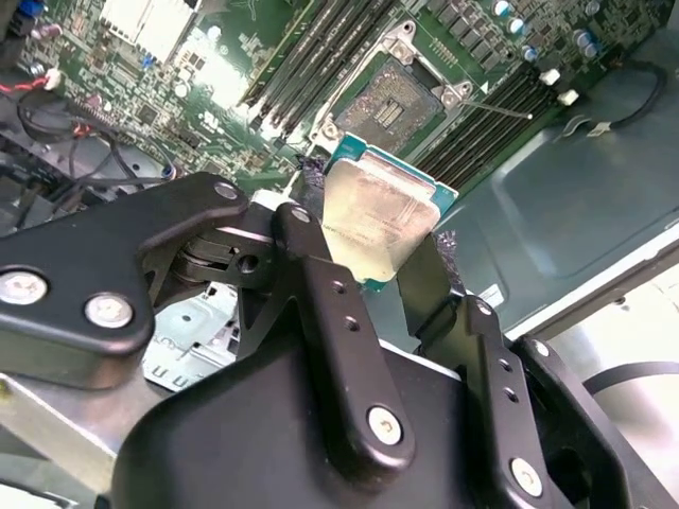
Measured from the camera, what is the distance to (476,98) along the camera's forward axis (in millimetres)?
288

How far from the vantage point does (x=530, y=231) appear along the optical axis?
0.254 meters

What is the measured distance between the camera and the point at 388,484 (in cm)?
5.9

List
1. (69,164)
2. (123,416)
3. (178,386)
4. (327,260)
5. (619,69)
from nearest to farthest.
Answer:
1. (123,416)
2. (327,260)
3. (619,69)
4. (69,164)
5. (178,386)

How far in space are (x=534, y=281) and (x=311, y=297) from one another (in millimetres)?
187

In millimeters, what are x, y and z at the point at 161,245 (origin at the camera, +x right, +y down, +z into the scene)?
(-34, -1, 81)

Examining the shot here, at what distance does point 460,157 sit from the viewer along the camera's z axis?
310 mm

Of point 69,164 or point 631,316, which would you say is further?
point 631,316

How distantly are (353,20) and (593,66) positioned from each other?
6.33 inches

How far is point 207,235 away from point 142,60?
0.800ft

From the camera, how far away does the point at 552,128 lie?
294mm

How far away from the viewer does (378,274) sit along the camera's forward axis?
16.0 centimetres

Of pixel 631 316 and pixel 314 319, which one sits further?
pixel 631 316

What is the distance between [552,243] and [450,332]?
152 mm

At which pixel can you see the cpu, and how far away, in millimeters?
(377, 217), 145 millimeters

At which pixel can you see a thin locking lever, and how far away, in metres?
(499, 109), 0.290 metres

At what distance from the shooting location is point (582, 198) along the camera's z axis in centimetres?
23.7

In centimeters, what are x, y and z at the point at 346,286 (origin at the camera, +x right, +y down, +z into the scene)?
(0.2, 0.7, 8.8)

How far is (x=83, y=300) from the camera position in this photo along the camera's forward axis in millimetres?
60
